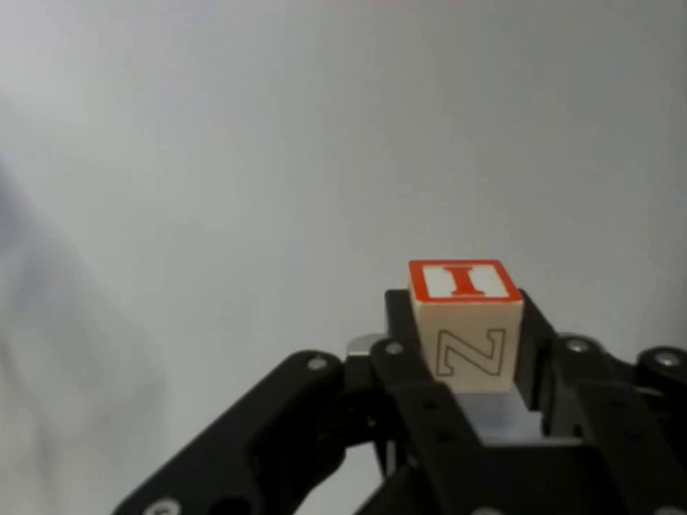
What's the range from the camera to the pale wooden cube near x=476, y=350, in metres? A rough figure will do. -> 0.15 m.
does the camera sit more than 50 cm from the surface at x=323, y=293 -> No.
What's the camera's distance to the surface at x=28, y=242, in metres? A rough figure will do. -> 0.21 m.
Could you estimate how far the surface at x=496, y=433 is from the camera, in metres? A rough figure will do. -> 0.24 m.
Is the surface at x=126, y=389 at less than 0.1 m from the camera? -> No.
